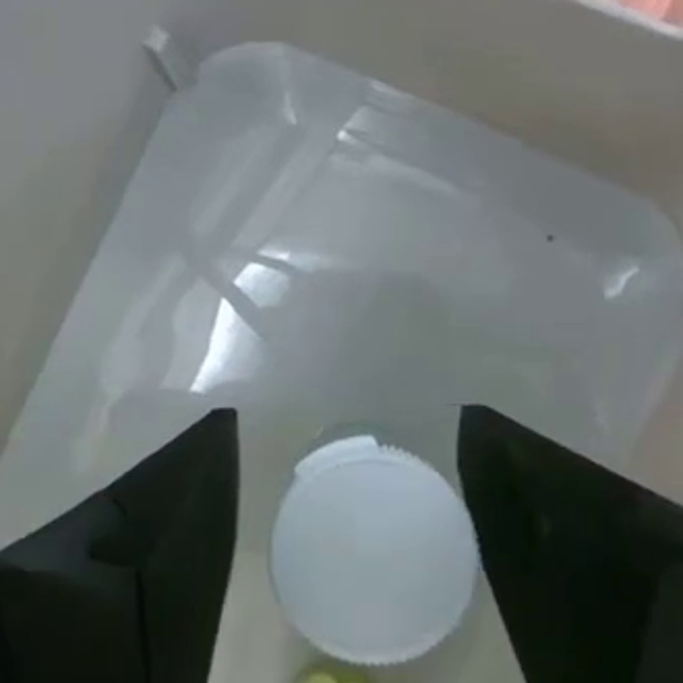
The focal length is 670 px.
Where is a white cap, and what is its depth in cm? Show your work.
Pixel: (375, 545)
Opposite edges: (279, 515), (470, 598)
Size in pixels = √((470 − 279)² + (598 − 515)²) = 208 px
True size ≈ 2.5 cm
Distance from the camera = focal length × true size / size in pixels = 670 × 2.5 / 208 = 8.1 cm
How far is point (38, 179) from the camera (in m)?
0.12
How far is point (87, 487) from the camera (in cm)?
14.5
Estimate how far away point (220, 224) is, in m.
0.15
